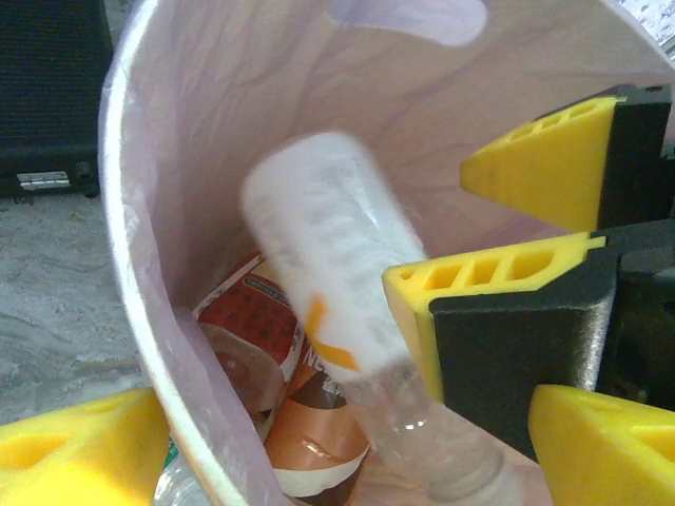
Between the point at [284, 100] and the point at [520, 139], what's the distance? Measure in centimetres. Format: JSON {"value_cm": 12.4}
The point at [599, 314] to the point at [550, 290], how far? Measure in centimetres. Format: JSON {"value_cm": 1.0}
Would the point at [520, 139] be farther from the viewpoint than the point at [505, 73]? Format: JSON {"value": false}
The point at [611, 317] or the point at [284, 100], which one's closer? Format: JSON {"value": "point at [611, 317]"}
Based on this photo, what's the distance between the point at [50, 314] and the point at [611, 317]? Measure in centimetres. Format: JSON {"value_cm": 37.4}
